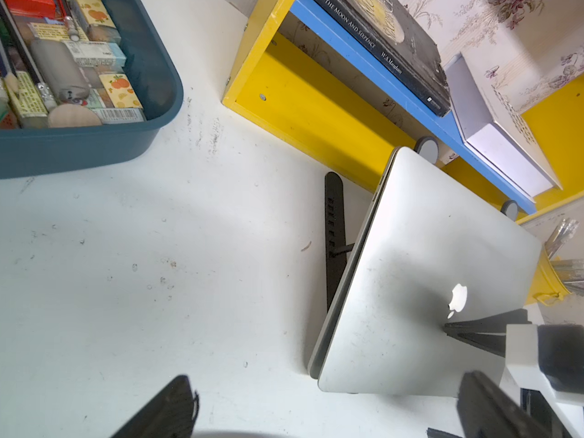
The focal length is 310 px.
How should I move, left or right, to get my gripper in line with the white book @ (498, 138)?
Right.

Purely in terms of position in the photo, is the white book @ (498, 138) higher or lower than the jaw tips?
Higher.

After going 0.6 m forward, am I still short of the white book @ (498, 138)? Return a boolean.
False

